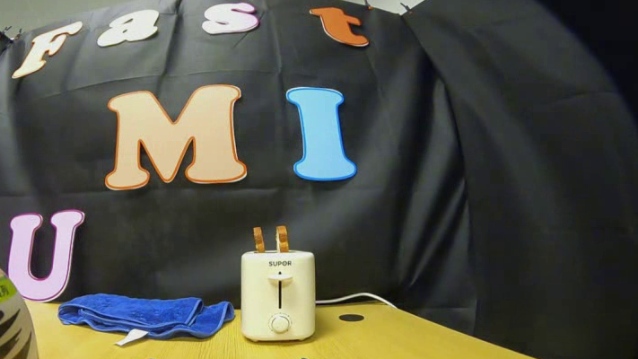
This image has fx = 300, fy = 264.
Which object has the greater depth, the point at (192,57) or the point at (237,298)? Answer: point at (192,57)
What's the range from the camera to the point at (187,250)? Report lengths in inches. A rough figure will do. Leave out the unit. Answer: 26
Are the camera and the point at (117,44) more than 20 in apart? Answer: yes
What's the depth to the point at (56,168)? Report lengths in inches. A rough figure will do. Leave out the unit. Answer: 23
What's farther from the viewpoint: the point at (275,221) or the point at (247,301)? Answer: point at (275,221)
